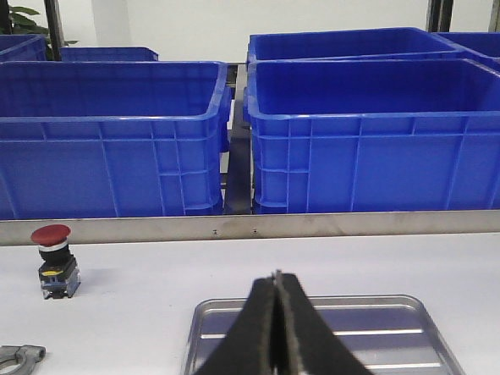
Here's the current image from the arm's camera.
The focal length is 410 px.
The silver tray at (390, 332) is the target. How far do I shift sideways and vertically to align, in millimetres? 115 mm to the right / 196 mm down
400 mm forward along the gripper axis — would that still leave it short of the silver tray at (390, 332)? no
